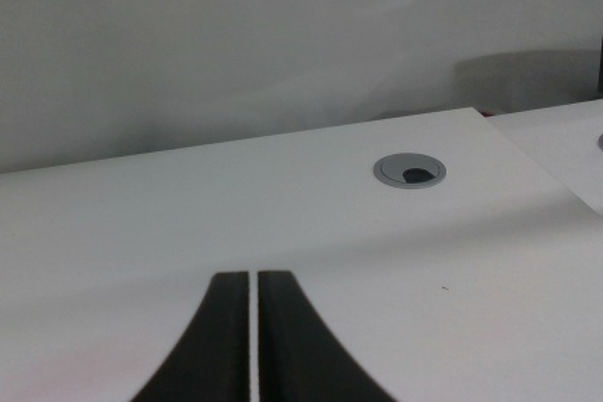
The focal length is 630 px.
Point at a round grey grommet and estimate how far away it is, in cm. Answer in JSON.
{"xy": [405, 170], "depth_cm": 52.4}
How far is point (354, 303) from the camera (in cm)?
38.8
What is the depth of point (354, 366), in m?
0.084
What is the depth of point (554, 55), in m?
0.678
